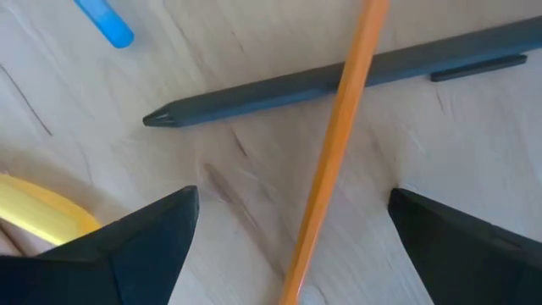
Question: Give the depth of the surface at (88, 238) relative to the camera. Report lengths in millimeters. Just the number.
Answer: 62

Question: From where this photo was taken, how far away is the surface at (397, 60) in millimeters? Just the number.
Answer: 85

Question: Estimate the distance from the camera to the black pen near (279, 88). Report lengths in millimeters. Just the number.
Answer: 89

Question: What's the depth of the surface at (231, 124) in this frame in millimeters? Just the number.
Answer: 97

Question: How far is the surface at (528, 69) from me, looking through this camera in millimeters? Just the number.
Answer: 88

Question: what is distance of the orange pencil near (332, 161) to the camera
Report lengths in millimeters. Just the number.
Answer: 89

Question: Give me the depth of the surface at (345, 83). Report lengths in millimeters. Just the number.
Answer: 81

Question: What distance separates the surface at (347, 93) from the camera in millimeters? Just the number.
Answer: 81

